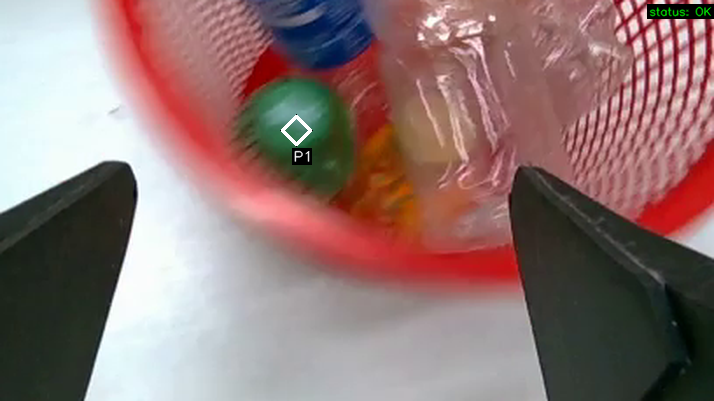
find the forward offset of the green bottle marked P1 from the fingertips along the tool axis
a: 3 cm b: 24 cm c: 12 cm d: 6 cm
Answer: c
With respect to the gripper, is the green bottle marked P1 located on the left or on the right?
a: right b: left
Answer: b
